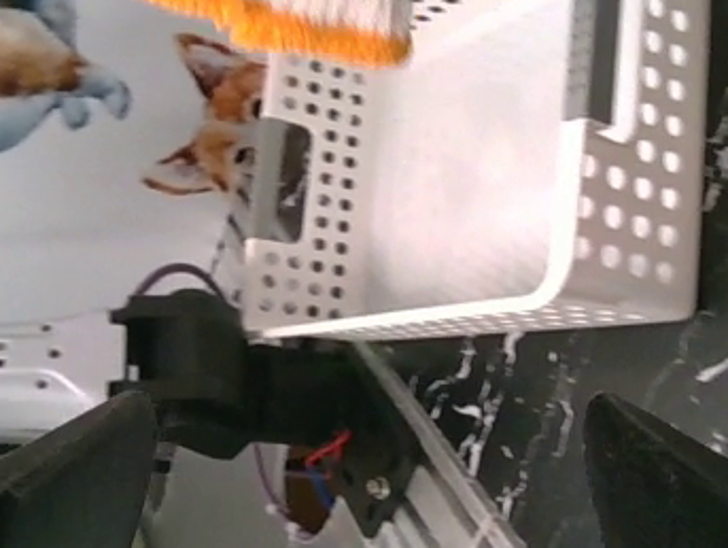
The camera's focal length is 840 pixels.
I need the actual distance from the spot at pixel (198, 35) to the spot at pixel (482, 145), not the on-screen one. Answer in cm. About 36.0 cm.
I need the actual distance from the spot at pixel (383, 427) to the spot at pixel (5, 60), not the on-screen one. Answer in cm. About 44.1 cm.
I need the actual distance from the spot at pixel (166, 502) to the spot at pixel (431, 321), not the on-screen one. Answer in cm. About 56.4 cm.
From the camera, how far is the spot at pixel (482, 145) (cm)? The spot at pixel (482, 145) sits about 46.8 cm away.
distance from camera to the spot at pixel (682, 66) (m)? It's roughly 0.331 m from the lens.
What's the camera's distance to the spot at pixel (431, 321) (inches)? Estimated at 14.0 in.
